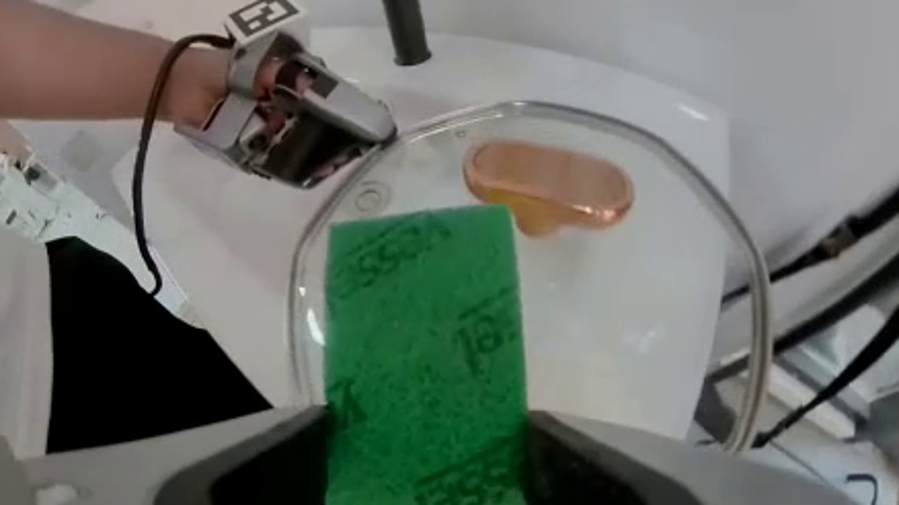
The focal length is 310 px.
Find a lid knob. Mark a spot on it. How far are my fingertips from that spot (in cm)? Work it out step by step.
Where the fingertips would meet: pixel (408, 399), depth: about 10.7 cm
Lid knob: pixel (549, 181), depth: about 12.3 cm
Forward = object depth - fingertip depth = 12.3 - 10.7 = 1.6 cm
Right of the fingertips: about 5.8 cm
Down from the fingertips: about -8.3 cm
Total distance = sqrt(forward^2 + right^2 + down^2) = sqrt(1.6^2 + 5.8^2 + (-8.3)^2) = 10.3 cm
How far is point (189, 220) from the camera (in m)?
0.278
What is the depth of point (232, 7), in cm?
43.6
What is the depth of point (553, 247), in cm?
19.8
